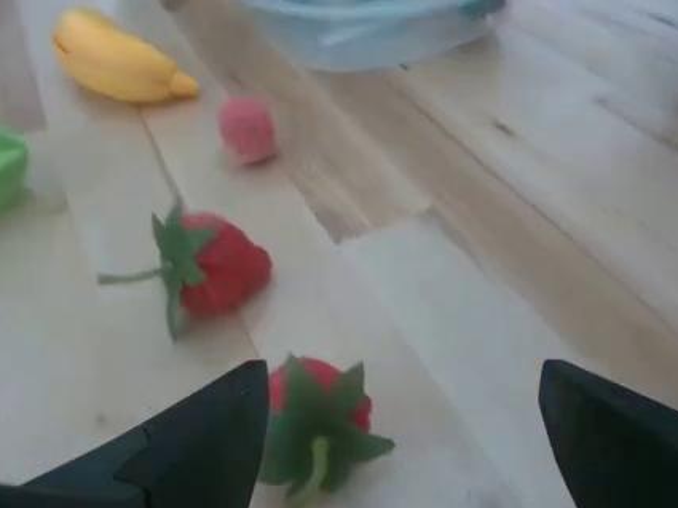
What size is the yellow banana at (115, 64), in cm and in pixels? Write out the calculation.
Physical span ~ 7.0 cm
Edges: (56, 27), (168, 98)
Span in the image = sqrt((168 - 56)**2 + (98 - 27)**2) = 133 px
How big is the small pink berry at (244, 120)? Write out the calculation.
Physical span ~ 2.7 cm
Edges: (240, 97), (253, 161)
Span in the image = sqrt((253 - 240)**2 + (161 - 97)**2) = 65 px
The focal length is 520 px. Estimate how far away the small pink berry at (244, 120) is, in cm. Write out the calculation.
Distance from the camera = focal length * physical span / span in the image = 520 * 2.7 / 65 = 21.6 cm
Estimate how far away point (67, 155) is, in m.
0.241
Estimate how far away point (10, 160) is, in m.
0.202
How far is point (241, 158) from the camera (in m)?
0.222
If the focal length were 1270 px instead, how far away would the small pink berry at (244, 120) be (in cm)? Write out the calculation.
Distance from the camera = focal length * physical span / span in the image = 1270 * 2.7 / 65 = 52.8 cm
